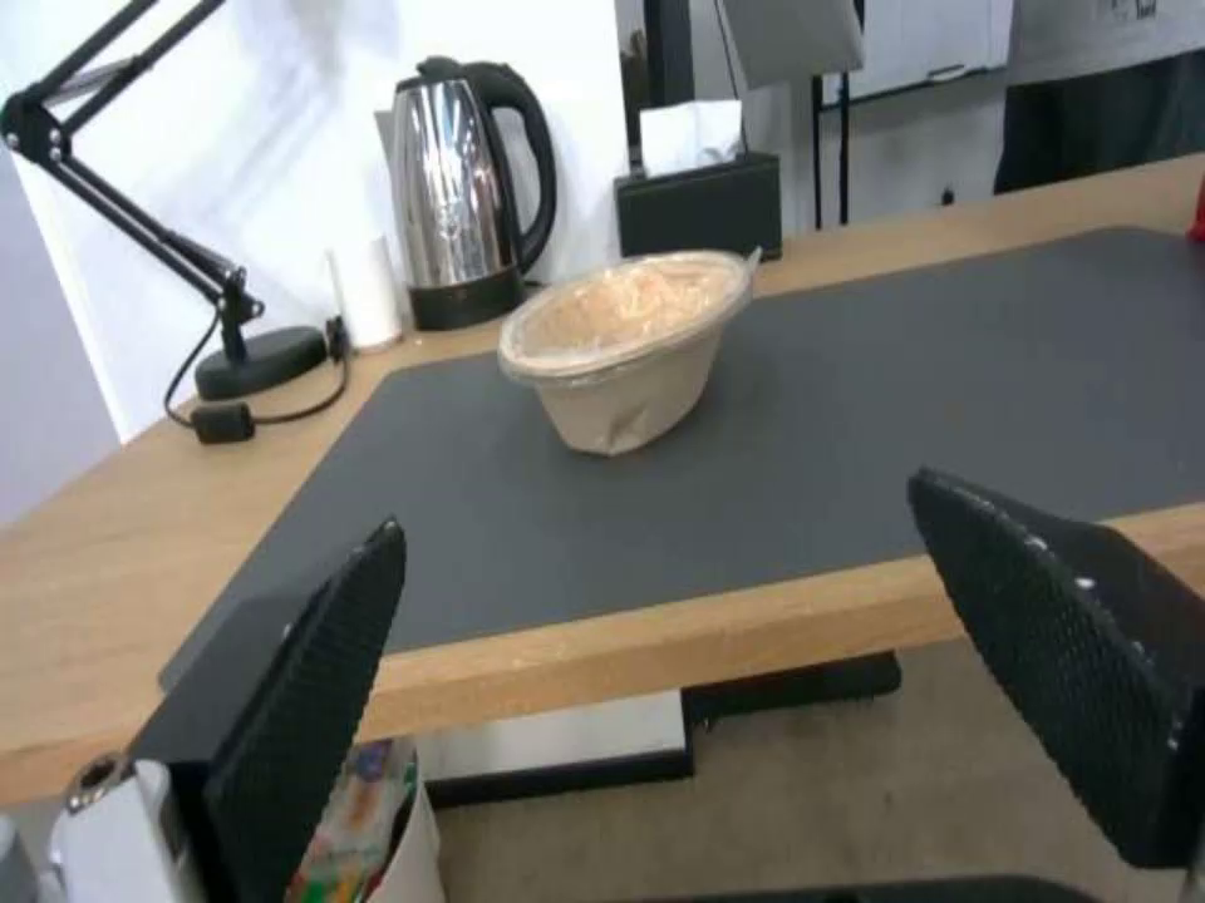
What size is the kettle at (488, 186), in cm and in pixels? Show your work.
True span ≈ 19.9 cm
Edges: (393, 199), (554, 178)
Span in the image = sqrt((554 - 393)^2 + (199 - 178)^2) = 162 px
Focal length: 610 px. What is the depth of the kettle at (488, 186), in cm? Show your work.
Depth = focal length * true span / span in the image = 610 * 19.9 / 162 = 74.9 cm
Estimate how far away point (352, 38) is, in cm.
78.8
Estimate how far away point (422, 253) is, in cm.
72.4
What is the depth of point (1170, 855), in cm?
7.3
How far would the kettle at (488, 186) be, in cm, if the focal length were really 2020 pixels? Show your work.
Depth = focal length * true span / span in the image = 2020 * 19.9 / 162 = 248.1 cm
